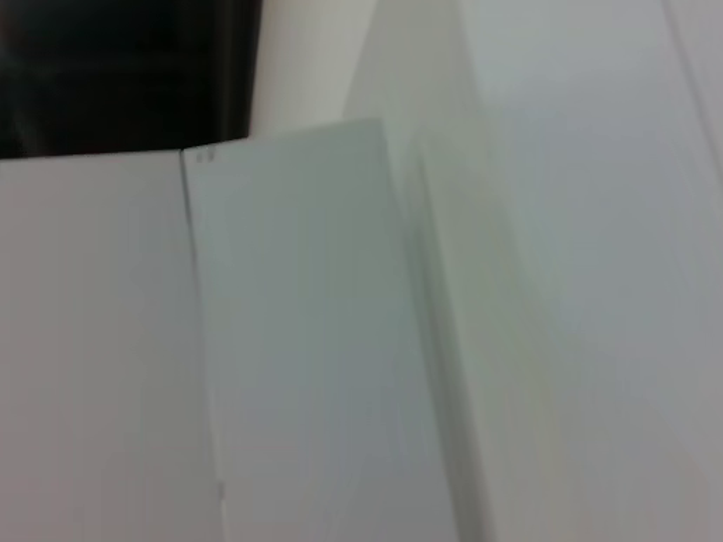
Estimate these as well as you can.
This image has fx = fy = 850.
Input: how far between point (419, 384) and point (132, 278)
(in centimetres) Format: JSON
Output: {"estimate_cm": 50}
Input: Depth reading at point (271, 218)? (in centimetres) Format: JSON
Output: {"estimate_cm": 143}
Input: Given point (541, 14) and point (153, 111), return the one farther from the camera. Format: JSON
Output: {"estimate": "point (153, 111)"}
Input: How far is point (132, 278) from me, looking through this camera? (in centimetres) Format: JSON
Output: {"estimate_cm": 141}
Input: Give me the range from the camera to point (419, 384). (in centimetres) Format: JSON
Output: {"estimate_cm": 130}
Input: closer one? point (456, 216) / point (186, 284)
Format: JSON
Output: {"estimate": "point (456, 216)"}
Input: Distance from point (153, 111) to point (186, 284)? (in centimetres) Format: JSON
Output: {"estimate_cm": 343}
